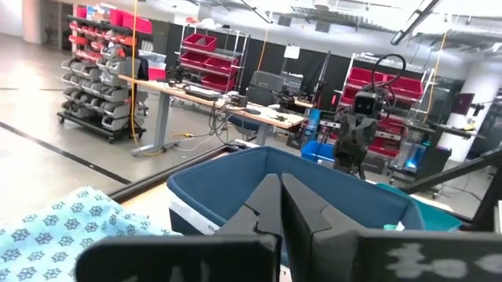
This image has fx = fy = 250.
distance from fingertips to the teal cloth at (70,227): 21 cm.
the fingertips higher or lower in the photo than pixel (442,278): Higher.
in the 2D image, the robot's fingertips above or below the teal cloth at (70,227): Above.
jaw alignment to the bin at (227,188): Left: 5 cm / down: 15 cm.
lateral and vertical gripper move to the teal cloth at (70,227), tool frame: Left: 17 cm / down: 9 cm.
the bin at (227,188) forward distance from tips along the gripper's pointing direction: 26 cm.
